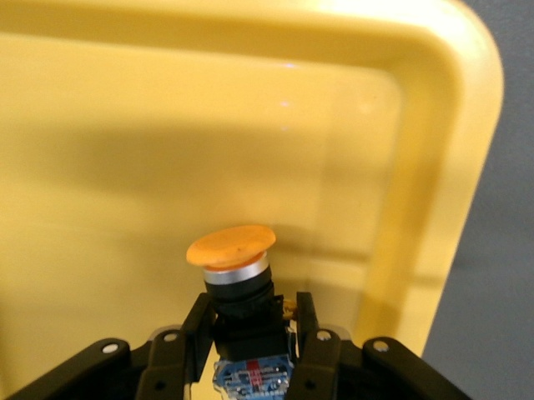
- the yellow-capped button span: 39mm
